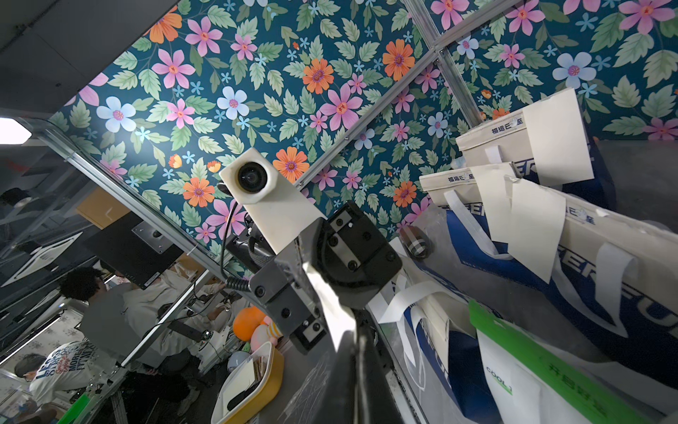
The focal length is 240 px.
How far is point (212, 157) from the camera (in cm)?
76.0
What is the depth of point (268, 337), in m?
0.975
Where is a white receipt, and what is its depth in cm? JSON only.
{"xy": [537, 205], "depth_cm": 30.5}
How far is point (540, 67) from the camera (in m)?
0.617
